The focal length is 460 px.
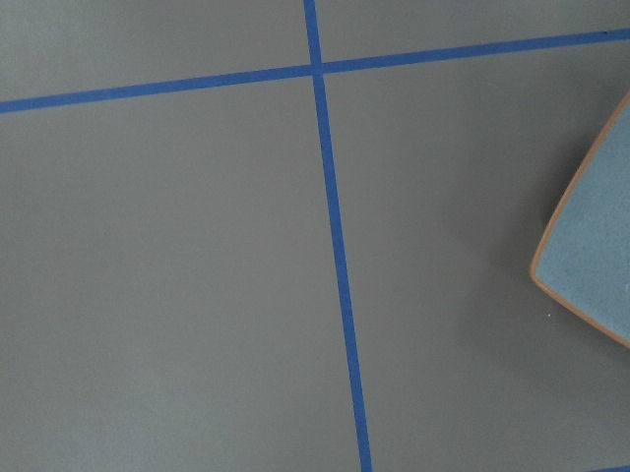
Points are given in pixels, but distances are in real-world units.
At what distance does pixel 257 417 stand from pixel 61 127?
0.315 metres

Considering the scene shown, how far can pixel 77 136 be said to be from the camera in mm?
408

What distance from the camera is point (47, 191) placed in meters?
0.408

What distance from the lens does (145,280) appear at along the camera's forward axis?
411 mm

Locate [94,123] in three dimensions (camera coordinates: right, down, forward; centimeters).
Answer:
(-19.7, -10.3, 40.8)

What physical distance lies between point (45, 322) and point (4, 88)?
213 millimetres

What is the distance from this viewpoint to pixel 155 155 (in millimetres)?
410

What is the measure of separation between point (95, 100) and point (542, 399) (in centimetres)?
48.7

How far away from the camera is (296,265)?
0.413 meters

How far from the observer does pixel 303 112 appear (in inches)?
16.20

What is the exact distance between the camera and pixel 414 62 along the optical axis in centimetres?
41.3

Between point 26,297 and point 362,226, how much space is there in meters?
0.309

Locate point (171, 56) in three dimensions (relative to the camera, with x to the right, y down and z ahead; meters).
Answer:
(-0.128, -0.163, 0.409)

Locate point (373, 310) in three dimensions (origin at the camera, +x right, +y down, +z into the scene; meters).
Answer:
(0.053, 0.066, 0.415)

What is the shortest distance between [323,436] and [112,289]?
0.232m

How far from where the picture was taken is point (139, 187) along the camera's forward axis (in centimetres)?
41.0

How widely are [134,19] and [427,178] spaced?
299 mm

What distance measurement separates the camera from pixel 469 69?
413 millimetres
